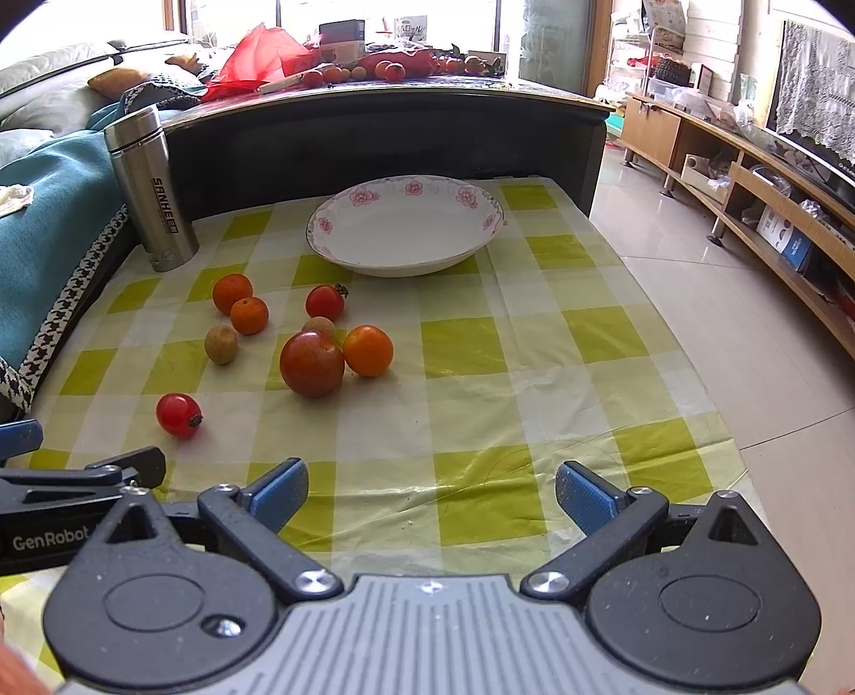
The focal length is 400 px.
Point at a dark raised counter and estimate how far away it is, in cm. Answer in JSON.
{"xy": [374, 129], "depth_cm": 38.9}
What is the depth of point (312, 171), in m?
0.419
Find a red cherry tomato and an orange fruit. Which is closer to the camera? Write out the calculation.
Red cherry tomato: at (178, 416), depth ≈ 21.3 cm
Orange fruit: at (367, 350), depth ≈ 24.5 cm
Compare the depths: 21.3 < 24.5
Answer: red cherry tomato
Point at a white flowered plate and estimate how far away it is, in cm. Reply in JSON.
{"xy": [406, 225], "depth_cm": 37.6}
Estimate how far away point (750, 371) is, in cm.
65.7
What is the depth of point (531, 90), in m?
0.391
